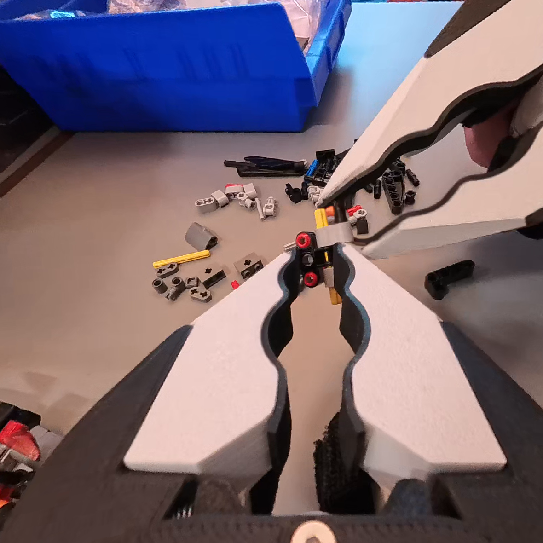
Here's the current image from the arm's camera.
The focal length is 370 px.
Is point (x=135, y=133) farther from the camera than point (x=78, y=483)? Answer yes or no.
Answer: Yes.
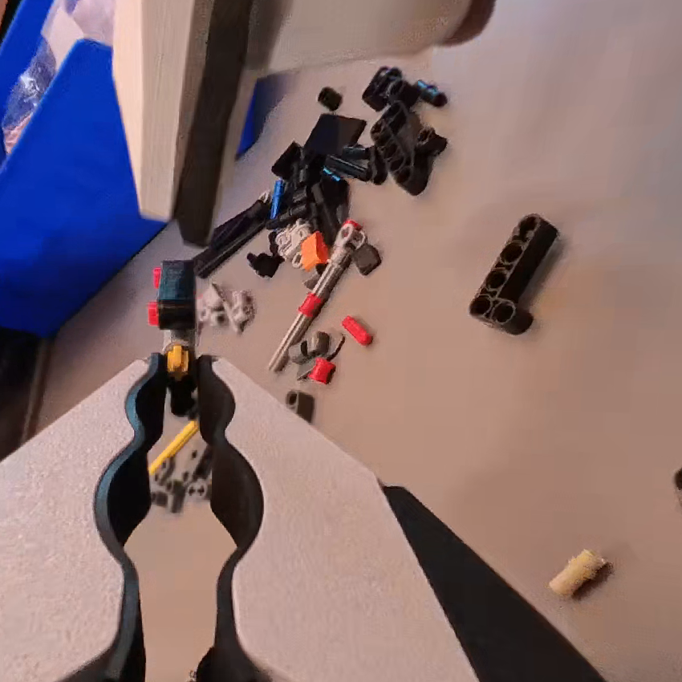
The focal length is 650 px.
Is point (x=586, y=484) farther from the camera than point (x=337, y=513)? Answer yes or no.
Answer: Yes.
